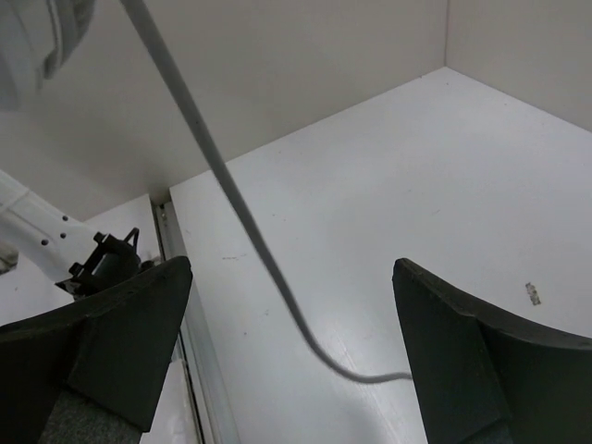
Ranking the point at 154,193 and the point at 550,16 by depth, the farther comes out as the point at 154,193.
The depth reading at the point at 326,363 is 0.432 m.
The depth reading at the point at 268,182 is 0.694 m.
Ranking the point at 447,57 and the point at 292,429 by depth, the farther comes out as the point at 447,57.
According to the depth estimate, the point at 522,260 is 0.470 m from the camera.
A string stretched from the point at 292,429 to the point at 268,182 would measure 0.429 m.
